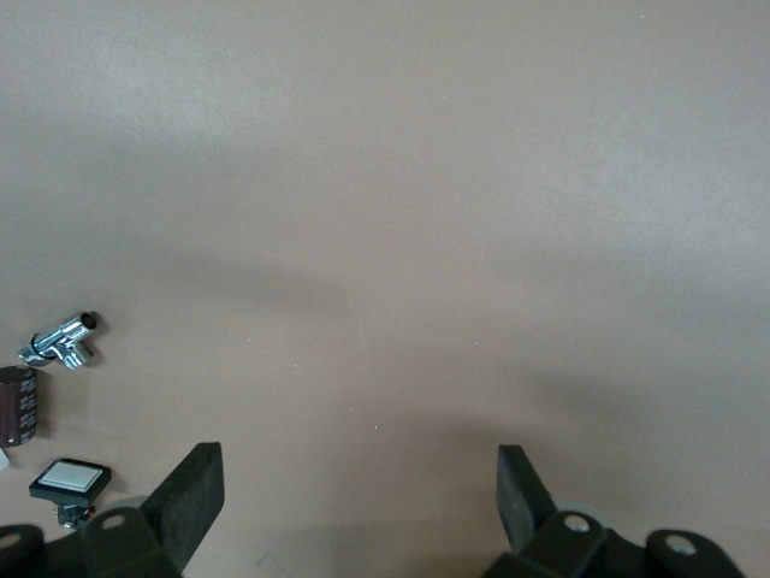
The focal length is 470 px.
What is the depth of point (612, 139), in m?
0.328
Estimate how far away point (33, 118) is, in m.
0.339
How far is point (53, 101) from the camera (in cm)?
33.6
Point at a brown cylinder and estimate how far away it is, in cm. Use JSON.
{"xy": [17, 378], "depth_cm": 37.3}
